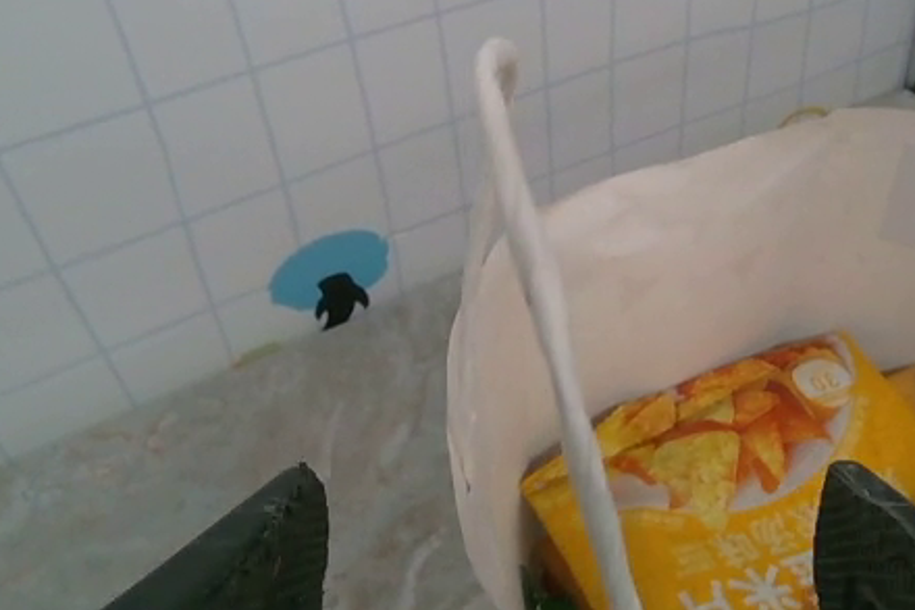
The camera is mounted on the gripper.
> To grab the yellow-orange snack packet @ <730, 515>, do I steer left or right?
right
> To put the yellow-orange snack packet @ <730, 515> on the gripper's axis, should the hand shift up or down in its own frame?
down
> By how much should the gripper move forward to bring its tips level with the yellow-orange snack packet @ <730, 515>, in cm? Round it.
11 centimeters
